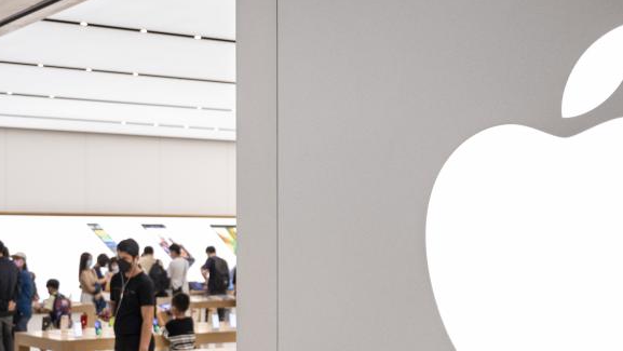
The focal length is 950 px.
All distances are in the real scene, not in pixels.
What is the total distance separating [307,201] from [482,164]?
0.97 metres

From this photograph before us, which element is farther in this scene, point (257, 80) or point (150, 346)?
point (150, 346)

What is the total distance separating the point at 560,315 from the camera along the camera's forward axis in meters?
2.68

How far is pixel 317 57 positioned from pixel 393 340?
115 centimetres

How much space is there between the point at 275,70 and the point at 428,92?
96 cm

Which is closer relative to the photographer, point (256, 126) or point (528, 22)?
point (528, 22)

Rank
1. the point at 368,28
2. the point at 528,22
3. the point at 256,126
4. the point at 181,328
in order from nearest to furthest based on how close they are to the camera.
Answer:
the point at 528,22 → the point at 368,28 → the point at 256,126 → the point at 181,328

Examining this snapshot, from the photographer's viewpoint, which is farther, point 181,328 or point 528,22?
point 181,328

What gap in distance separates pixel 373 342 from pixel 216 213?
16.0 meters

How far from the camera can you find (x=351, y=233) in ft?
11.5

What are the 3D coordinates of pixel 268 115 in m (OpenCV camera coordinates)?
(-0.18, -0.25, 3.96)

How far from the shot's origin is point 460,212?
9.93 feet

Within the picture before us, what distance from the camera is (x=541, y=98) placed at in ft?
8.98

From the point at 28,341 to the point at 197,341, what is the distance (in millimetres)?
1575

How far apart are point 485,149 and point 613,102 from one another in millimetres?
489

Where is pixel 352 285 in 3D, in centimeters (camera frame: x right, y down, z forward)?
(15, 41, 348)

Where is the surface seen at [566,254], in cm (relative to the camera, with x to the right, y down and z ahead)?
(73, 22, 267)

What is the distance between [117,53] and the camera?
9.66 metres

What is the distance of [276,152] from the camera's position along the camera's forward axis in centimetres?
392

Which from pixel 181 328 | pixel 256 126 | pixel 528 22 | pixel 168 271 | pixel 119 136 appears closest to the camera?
pixel 528 22

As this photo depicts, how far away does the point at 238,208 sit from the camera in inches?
163

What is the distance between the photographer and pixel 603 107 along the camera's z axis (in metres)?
2.57

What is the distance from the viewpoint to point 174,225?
18825 millimetres
